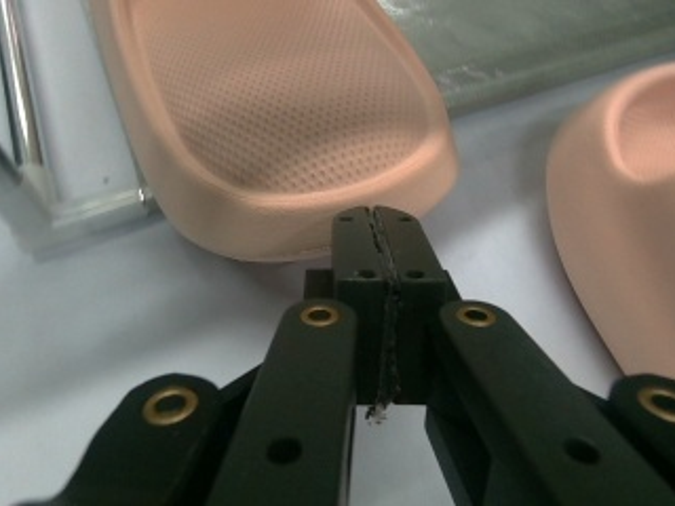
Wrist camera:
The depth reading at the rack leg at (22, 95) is 6.5 inches.
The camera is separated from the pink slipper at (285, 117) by 5.0 inches.
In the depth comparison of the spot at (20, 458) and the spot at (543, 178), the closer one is the spot at (20, 458).
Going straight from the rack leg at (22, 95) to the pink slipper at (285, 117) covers 4.3 inches.
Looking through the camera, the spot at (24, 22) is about 7.5 inches away.
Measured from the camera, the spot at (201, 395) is 2.4 inches away.
